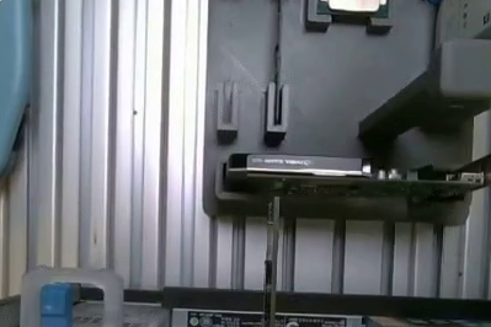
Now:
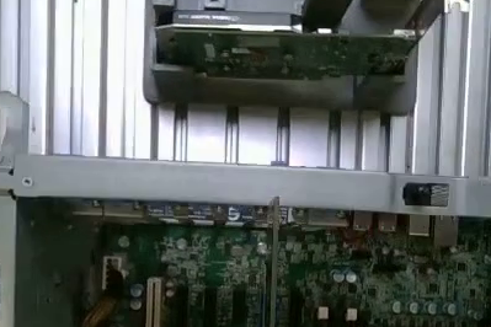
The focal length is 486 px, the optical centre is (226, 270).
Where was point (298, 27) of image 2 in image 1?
[367, 169]
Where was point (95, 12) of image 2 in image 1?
[156, 127]
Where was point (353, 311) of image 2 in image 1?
out of view
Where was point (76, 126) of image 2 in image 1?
[138, 238]
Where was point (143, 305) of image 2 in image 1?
out of view
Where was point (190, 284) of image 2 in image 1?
out of view
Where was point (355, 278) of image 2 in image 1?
out of view
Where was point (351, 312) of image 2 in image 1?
out of view
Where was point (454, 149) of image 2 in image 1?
out of view
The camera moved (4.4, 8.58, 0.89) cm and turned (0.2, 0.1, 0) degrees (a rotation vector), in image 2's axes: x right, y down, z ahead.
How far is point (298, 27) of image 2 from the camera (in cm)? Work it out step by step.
In image 1: (367, 169)
Lens distortion: small
With the camera's turn undone = (367, 169) rotated by (-0.2, -0.1, 0) degrees = (366, 171)
Disparity in y = 171 − 27 = 144 px
Pixels from centre = 171 − 270 = -99 px
Depth = (focal length × move down − pixels from centre × move ahead) / disparity = (486 × 8.58 − (-99) × 0.89) / 144 = (4169.88 − (-88.11)) / 144 = 4257.99 / 144 = 29.6 cm
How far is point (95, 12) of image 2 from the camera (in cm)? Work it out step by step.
In image 1: (156, 127)
Lens distortion: small
With the camera's turn undone = (156, 127) rotated by (-0.2, -0.1, 0) degrees = (155, 129)
Disparity in y = 129 − 12 = 117 px
Pixels from centre = 129 − 270 = -141 px
Depth = (focal length × move down − pixels from centre × move ahead) / disparity = (486 × 8.58 − (-141) × 0.89) / 117 = (4169.88 − (-125.49)) / 117 = 4295.37 / 117 = 36.7 cm
